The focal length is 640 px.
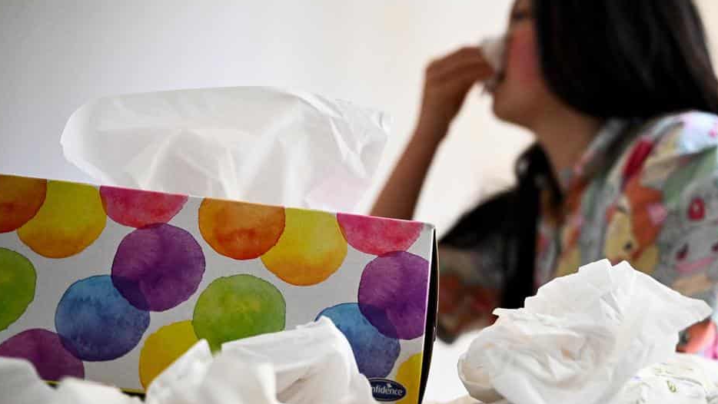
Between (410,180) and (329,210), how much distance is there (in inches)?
23.0

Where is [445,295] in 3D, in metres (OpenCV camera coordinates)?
(0.15, 0.16, 1.10)

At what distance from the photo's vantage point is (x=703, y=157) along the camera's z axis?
0.69m

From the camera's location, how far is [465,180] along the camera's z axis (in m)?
1.23

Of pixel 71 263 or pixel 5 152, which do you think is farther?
pixel 5 152

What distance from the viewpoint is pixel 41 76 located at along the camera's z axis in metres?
0.63

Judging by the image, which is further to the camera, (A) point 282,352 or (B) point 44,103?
(B) point 44,103

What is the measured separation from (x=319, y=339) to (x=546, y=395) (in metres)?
0.10

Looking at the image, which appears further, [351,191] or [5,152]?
[5,152]

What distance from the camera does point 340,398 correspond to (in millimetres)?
273

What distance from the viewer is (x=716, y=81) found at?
0.86 metres

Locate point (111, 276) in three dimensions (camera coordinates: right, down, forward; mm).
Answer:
(-132, 40, 343)

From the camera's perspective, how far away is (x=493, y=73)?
1.02 metres

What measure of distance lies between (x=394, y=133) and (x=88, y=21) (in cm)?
60

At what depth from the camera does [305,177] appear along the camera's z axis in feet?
1.52

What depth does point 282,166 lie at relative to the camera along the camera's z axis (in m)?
0.46

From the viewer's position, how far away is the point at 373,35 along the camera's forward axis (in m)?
1.15

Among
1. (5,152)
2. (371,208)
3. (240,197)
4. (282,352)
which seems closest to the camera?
(282,352)

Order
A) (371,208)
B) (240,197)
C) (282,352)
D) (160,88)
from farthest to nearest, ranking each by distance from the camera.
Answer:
(371,208)
(160,88)
(240,197)
(282,352)

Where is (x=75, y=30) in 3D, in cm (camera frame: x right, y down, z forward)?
(-29, -18, 66)

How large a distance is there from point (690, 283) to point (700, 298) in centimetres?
2

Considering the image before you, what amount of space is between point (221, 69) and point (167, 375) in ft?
2.16

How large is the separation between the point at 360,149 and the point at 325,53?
2.06ft
